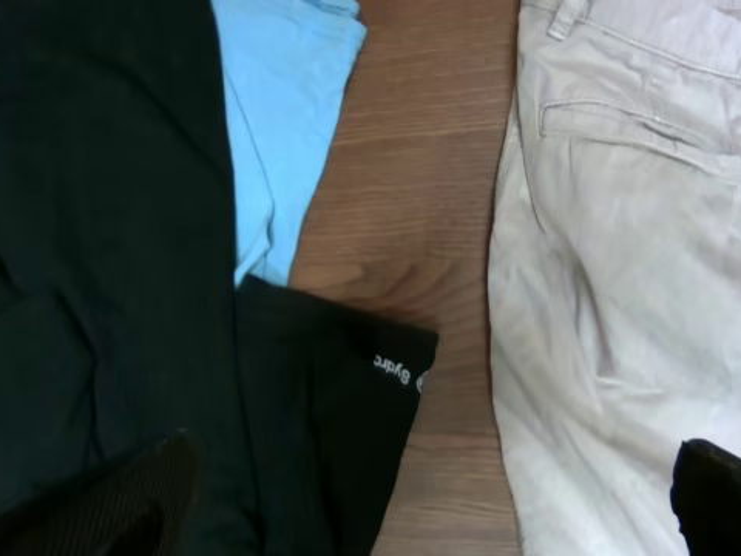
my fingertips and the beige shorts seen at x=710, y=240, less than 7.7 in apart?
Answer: no
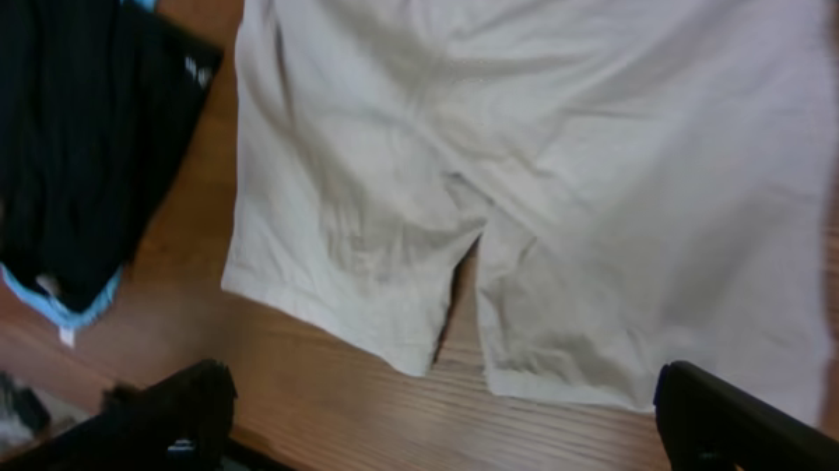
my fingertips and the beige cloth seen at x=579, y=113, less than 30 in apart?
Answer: yes
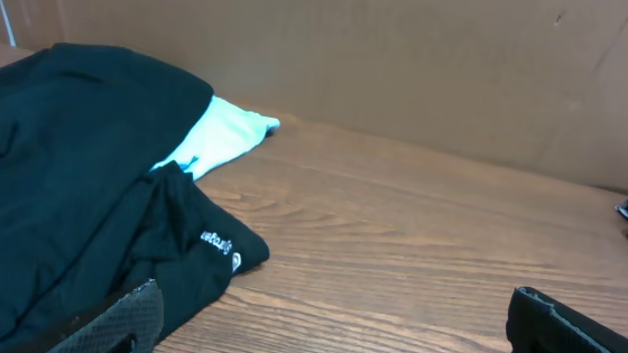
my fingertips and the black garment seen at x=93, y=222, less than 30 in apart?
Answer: yes
